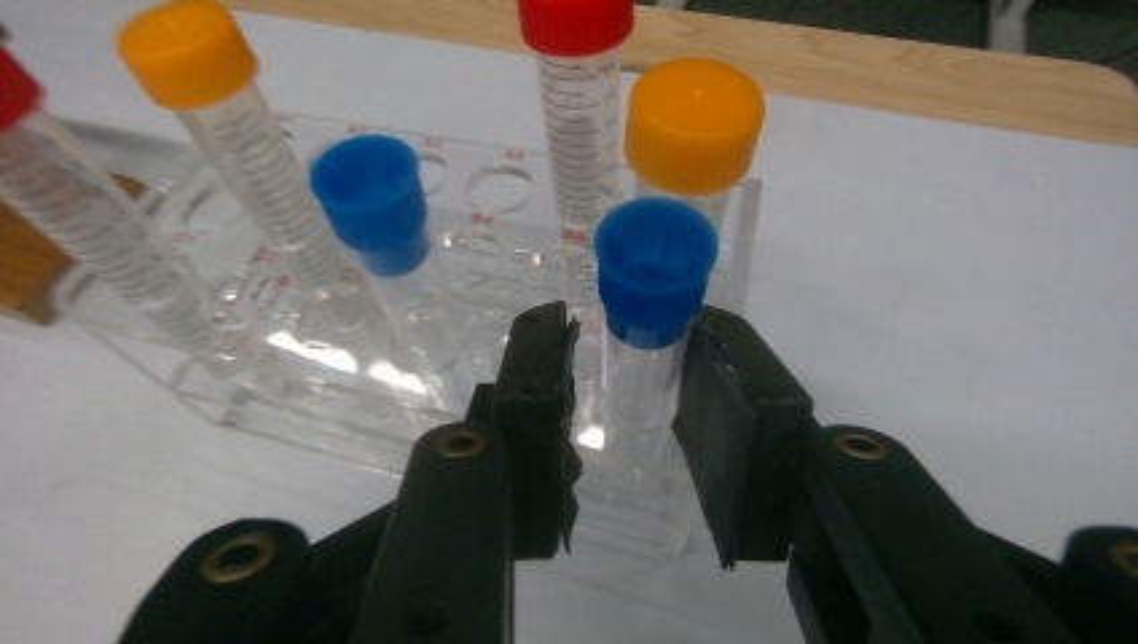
**Question:** If I'm looking into the lens and want the blue cap near (366, 173) moved next to the orange-capped tube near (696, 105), do I move it to my left or right?
**Answer:** Left.

**Question:** Between the claim that the blue cap near (366, 173) is further left than the orange-capped tube and the claim that the orange-capped tube is further left than the blue cap near (366, 173), which is mistaken, the first claim or the second claim?
**Answer:** The second claim.

